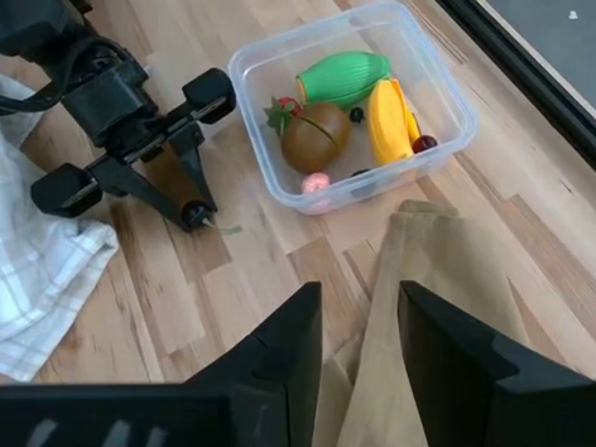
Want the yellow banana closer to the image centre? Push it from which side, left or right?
right
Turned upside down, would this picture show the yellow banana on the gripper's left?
yes
